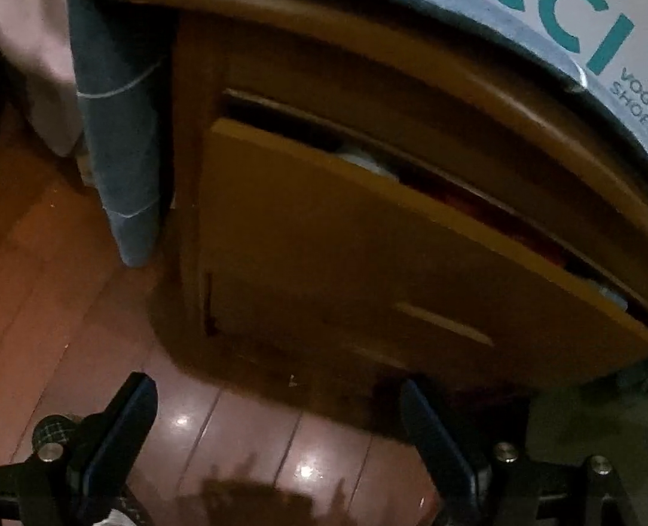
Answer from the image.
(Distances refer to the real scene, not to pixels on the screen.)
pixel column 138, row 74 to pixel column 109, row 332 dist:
41.9 centimetres
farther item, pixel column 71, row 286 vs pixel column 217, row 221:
Pixel column 71, row 286
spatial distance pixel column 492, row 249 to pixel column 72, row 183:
67.3 centimetres
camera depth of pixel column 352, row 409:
51.4 centimetres
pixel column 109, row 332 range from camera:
45.7 centimetres
